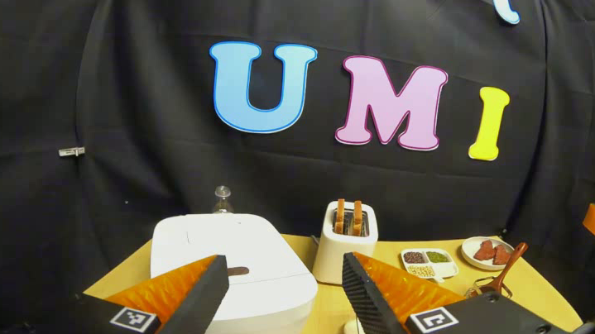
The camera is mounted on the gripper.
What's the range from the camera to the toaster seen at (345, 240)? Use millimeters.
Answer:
513 millimeters
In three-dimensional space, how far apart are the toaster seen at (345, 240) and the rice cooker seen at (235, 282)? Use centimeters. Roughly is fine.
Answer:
26 centimeters
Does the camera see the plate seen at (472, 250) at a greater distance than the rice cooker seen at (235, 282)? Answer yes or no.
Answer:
Yes
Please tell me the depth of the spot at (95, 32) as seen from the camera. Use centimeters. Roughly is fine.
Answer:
60 centimeters
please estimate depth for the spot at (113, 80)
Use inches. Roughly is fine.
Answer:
27 inches
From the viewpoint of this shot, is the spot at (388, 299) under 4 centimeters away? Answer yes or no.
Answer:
No
